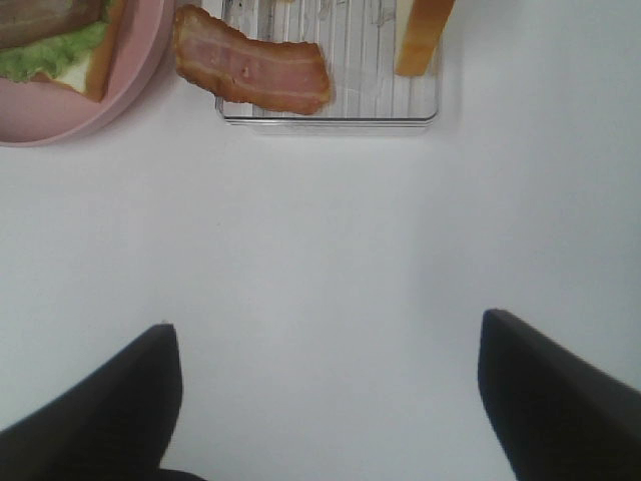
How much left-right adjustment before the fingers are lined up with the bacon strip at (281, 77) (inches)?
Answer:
Left by 0.8 inches
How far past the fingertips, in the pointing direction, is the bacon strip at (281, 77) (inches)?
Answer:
About 9.0 inches
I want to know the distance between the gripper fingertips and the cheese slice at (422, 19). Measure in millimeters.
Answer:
About 197 millimeters
